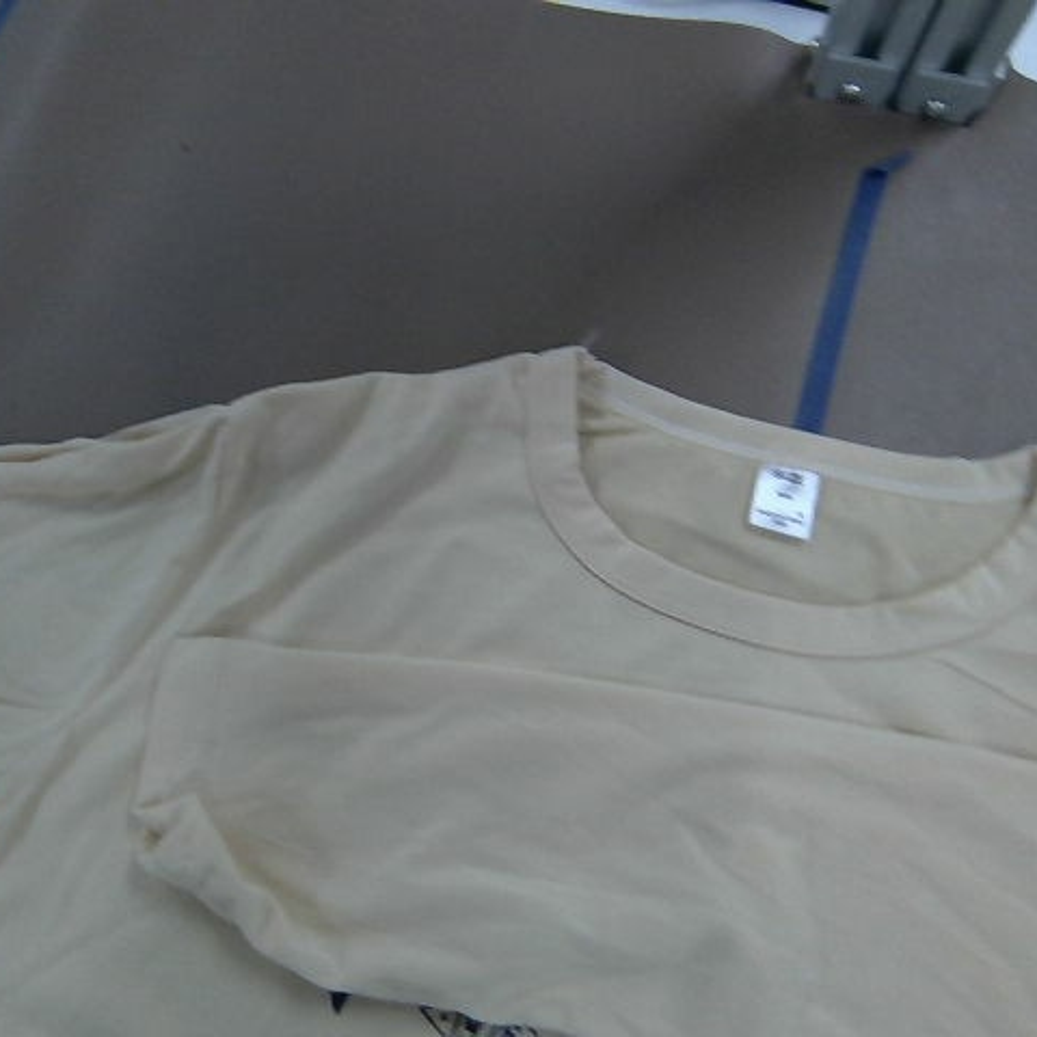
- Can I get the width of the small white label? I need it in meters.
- approx. 0.021 metres
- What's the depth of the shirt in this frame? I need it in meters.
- approx. 0.337 metres
